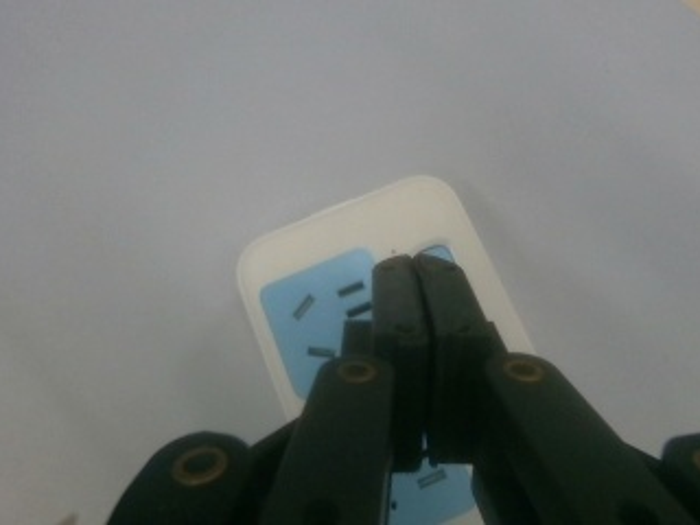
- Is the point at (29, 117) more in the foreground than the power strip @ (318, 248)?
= No.
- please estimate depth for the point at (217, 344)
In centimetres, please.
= 16.6
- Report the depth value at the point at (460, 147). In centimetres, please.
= 18.0
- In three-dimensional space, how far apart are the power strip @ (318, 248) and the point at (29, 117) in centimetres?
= 13.6
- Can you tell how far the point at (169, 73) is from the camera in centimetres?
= 19.3
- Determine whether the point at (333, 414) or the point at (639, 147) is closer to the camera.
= point at (333, 414)
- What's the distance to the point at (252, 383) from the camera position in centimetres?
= 16.2
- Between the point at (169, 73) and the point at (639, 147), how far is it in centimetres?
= 18.7
